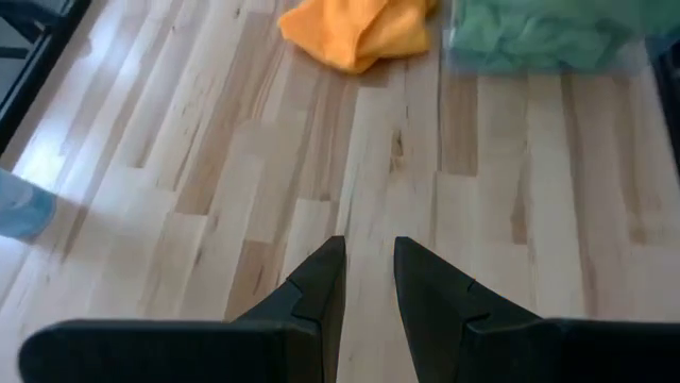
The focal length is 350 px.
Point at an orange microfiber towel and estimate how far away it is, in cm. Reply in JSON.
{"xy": [351, 32], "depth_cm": 38.3}
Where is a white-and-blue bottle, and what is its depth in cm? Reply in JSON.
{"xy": [27, 201], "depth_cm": 33.7}
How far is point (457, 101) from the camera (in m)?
0.378
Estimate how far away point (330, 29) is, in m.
0.396
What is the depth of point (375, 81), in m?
0.398
